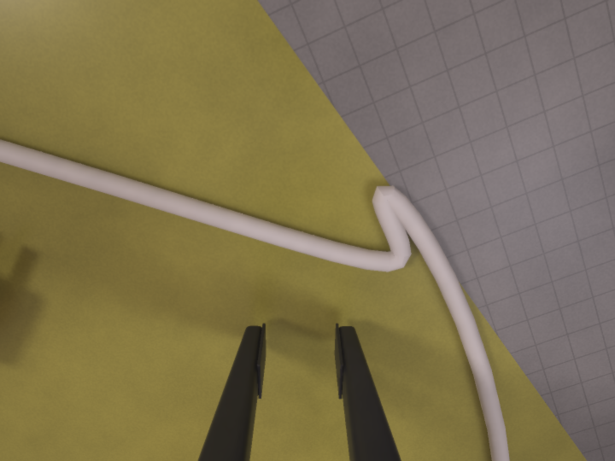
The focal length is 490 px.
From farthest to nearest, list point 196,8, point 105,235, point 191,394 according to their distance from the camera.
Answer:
point 191,394 > point 105,235 > point 196,8

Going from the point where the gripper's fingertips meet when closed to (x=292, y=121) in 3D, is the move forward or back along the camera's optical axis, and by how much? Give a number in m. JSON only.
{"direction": "back", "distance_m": 0.019}

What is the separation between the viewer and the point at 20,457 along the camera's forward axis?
0.625 ft

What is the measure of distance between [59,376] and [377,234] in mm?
125

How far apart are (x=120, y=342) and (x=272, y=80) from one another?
0.10 metres

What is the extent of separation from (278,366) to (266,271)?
0.04 meters

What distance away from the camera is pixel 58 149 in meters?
0.15

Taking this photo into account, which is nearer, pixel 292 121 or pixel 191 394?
pixel 292 121

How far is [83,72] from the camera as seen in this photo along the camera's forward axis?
138 millimetres

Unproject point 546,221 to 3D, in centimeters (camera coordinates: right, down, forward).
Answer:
(7.5, -0.3, 15.3)

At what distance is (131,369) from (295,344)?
6.0 centimetres

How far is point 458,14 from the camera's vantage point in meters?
0.13

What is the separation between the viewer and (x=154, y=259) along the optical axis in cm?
15.9

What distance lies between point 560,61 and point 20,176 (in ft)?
0.53

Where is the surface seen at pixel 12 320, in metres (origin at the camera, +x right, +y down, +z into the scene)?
(-0.102, 0.031, 0.168)

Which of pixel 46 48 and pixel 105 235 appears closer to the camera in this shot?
pixel 46 48

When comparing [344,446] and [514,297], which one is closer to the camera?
[514,297]

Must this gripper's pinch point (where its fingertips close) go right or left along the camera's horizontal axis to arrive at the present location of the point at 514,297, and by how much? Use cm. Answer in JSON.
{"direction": "right", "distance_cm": 7.1}

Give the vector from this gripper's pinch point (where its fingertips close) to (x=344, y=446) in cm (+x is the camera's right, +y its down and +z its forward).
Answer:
(1.7, 4.7, 2.5)

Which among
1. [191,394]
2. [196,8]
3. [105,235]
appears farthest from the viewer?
[191,394]

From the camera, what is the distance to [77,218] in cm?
15.4

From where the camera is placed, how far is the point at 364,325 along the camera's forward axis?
0.547ft

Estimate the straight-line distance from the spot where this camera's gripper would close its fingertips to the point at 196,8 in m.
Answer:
0.10

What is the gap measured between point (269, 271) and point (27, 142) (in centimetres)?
8.2

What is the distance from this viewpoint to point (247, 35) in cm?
13.4

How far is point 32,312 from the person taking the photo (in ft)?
0.55

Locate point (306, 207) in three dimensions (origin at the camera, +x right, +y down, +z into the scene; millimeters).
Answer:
(0, -7, 152)
